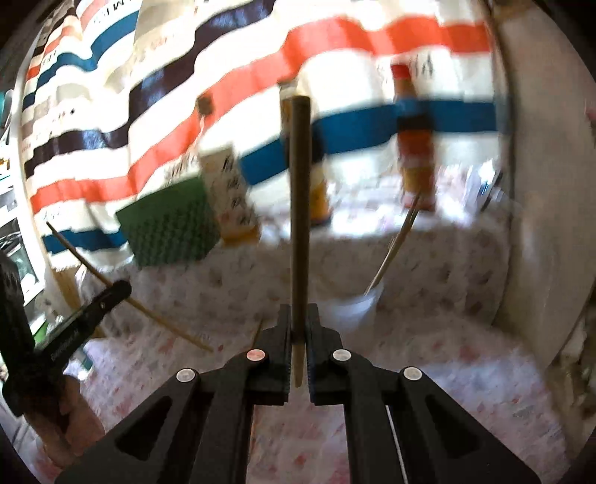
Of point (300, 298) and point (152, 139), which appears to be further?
point (152, 139)

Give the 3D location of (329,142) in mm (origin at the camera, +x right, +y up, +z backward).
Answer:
(41, 145, -278)

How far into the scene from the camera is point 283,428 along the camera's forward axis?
213 mm

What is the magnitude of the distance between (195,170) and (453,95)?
45.5cm

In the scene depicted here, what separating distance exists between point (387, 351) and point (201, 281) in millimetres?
333

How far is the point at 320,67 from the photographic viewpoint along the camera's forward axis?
8.63 inches

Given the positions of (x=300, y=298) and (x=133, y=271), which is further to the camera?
(x=133, y=271)

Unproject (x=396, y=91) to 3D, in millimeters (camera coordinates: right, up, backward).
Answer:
(150, 245, -262)

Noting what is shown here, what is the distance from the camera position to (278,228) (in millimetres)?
396

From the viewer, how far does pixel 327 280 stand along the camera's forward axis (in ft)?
1.096

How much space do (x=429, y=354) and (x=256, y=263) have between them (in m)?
0.300

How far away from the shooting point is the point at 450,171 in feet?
1.101

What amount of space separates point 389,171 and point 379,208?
0.089 metres

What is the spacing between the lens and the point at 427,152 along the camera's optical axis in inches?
11.19

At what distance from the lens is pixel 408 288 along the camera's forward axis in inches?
13.72

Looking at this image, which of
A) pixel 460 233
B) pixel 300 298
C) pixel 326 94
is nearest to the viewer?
pixel 300 298

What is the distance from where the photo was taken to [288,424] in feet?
0.717
